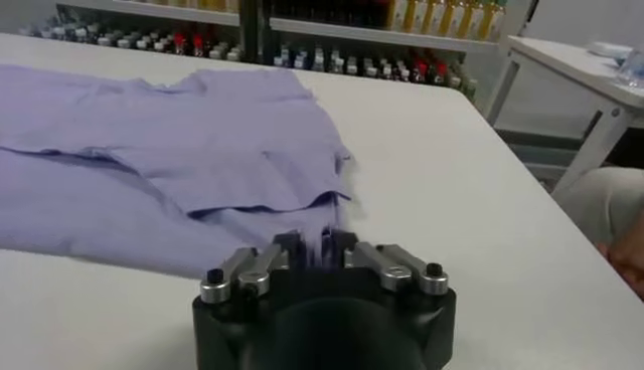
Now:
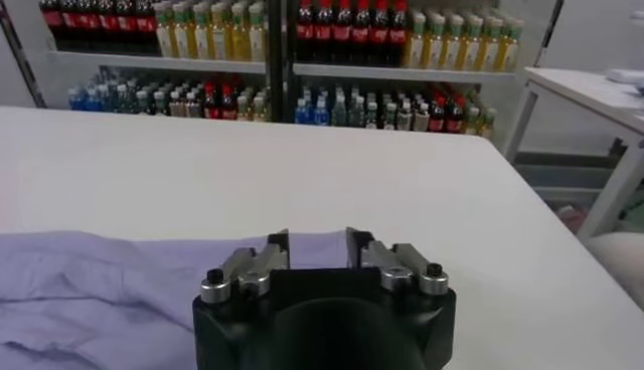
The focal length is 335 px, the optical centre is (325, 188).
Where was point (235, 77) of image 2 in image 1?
[208, 31]
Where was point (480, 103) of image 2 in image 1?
[462, 73]
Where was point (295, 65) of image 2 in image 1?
[271, 19]
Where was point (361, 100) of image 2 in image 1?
[341, 62]
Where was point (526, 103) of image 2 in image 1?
[507, 72]
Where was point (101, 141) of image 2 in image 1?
[30, 64]
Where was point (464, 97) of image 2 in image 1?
[446, 66]
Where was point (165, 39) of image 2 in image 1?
out of view
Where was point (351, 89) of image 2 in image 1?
[331, 51]
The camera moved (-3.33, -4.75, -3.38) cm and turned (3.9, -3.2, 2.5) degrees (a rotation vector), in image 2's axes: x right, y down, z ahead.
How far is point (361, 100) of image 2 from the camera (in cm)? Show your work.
In image 1: (341, 62)
Lens distortion: small
Corrected for the turn = (341, 62) rotated by (-3.9, 3.2, -2.5) degrees = (354, 86)
Disparity in y = 86 − 100 = -14 px
Pixels from centre = 86 − 188 = -102 px
Depth = (focal length × move down − pixels from centre × move ahead) / disparity = (335 × (-4.75) − (-102) × (-3.38)) / (-14) = (-1591.25 − 344.76) / (-14) = -1936.01 / (-14) = 138.3 cm
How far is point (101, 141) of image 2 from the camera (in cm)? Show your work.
In image 1: (30, 64)
Lens distortion: small
Corrected for the turn = (30, 64) rotated by (-3.9, 3.2, -2.5) degrees = (63, 106)
Disparity in x = 63 − 101 = -38 px
Pixels from centre = 63 − 325 = -262 px
Depth = (focal length × move right − pixels from centre × move ahead) / disparity = (335 × (-3.33) − (-262) × (-3.38)) / (-38) = (-1115.55 − 885.56) / (-38) = -2001.11 / (-38) = 52.7 cm
